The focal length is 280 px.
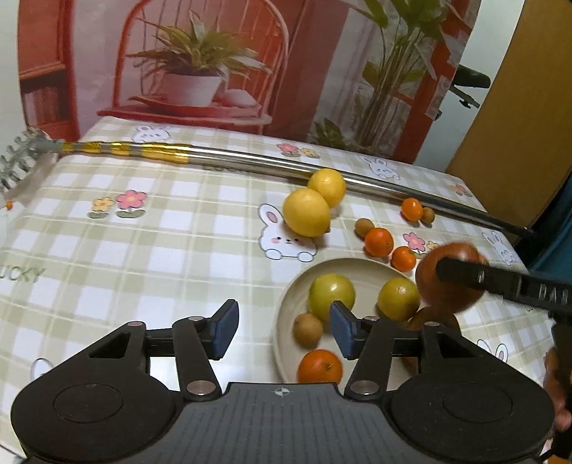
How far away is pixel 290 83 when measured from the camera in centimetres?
63.8

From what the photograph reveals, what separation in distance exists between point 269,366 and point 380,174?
17.37 inches

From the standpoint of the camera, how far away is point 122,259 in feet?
0.85

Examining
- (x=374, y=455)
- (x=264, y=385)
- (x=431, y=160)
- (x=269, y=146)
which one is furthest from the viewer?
(x=431, y=160)

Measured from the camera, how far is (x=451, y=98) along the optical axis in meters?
0.89

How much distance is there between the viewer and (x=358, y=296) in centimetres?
29.6

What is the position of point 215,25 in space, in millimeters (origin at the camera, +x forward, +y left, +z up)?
(488, 158, 472)

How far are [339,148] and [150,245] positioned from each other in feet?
2.16

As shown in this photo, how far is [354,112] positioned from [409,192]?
1.233 feet

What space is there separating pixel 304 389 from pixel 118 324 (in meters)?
0.22

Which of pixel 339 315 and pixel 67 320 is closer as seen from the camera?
pixel 339 315

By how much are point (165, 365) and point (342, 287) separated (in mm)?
172

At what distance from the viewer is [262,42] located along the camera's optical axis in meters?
0.54

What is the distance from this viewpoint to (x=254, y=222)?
0.35 m

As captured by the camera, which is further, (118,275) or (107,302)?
(118,275)

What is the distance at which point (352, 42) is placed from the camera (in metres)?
0.57

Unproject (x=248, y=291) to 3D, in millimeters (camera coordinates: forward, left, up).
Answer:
(277, 38, -60)

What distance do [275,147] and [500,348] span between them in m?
0.51

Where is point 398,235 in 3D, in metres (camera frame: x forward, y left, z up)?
(0.405, -0.173, -0.005)

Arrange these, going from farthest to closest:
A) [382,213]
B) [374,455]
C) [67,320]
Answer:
[382,213]
[67,320]
[374,455]

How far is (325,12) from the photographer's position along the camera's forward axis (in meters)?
0.50

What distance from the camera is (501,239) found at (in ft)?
1.64

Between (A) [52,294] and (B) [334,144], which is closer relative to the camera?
(A) [52,294]
